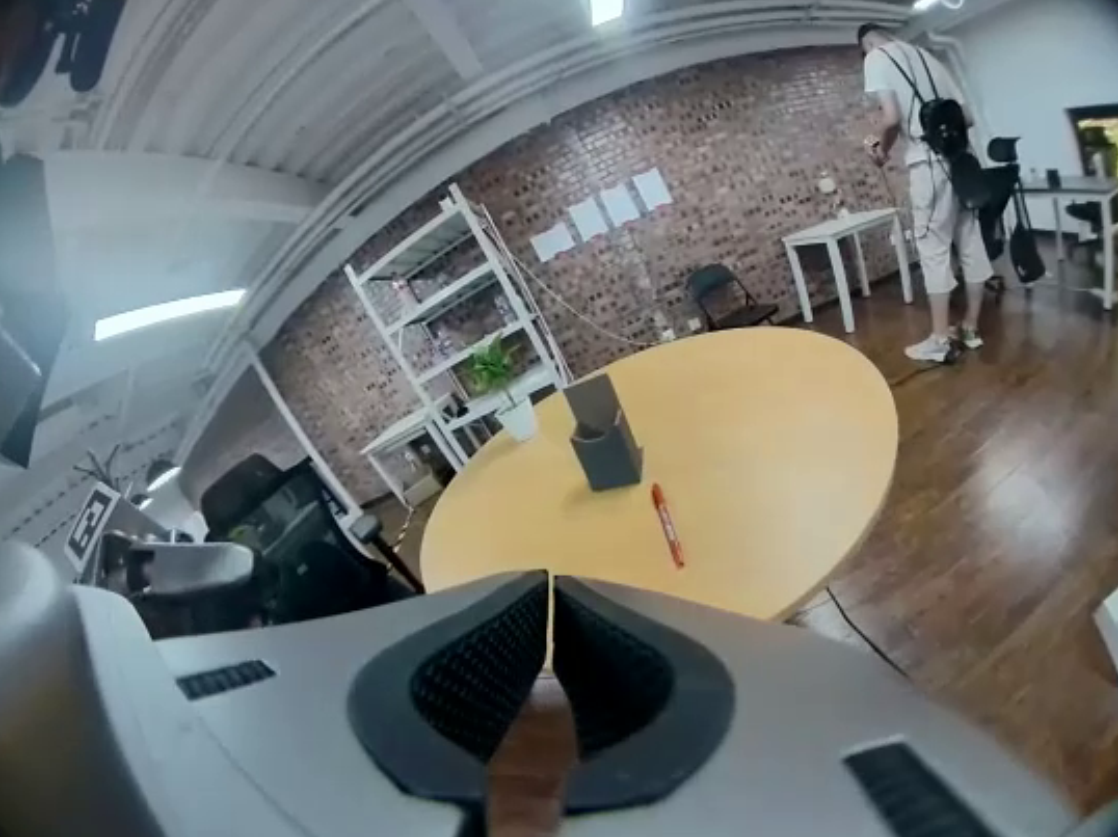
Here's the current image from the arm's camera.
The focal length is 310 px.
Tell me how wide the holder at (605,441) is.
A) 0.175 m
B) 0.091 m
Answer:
B
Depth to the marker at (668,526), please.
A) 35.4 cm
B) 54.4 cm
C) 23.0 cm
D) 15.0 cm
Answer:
A
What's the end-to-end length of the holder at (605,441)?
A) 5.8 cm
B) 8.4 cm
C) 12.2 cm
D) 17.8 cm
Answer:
D
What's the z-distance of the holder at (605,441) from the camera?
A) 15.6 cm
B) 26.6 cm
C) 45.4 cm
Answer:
C
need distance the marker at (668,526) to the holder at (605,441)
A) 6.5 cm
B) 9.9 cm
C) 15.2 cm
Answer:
C
